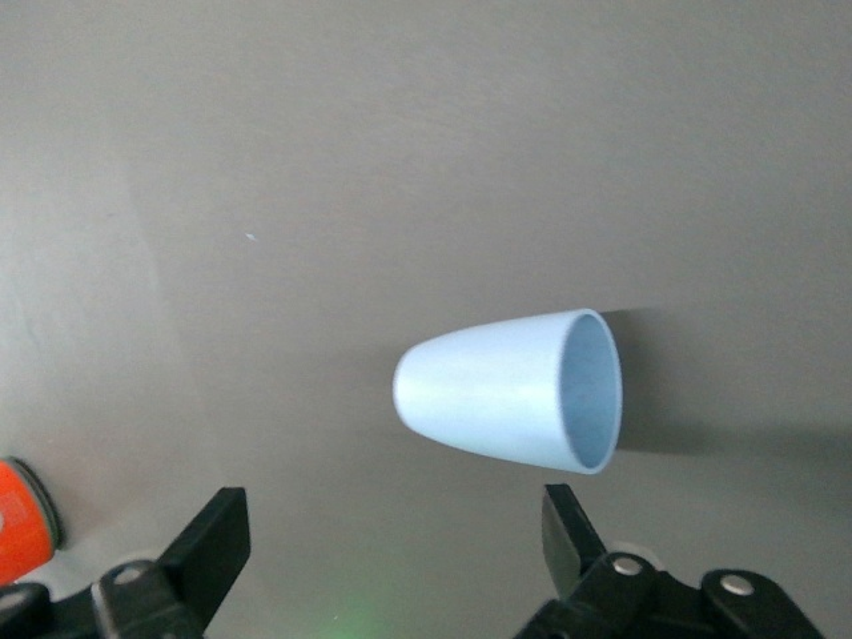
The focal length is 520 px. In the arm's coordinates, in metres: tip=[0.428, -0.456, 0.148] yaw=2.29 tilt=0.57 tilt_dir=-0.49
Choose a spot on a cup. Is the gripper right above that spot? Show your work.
Cup: at (525, 389)
Going straight down, the gripper lands at: (502, 416)
Gap right in the image ~ 0.011 m
Gap up in the image ~ 0.016 m
Image right, in the arm's axes = (cos(yaw), sin(yaw)) = (cos(2.29), sin(2.29)) = (-0.659, 0.752)
Image up, in the arm's axes = (-sin(yaw), cos(yaw)) = (-0.752, -0.659)
Move = gap right * image right + gap up * image up = 0.011 * (-0.659, 0.752) + 0.016 * (-0.752, -0.659) = (-0.019, -0.002) m
Target = tip + move = (0.428, -0.456) + (-0.019, -0.002) = (0.409, -0.458) m
Length of the move = sqrt((-0.019)**2 + (-0.002)**2) = 0.019 m
Lined up (within 0.02 m)? 0.019 < 0.02, so yes
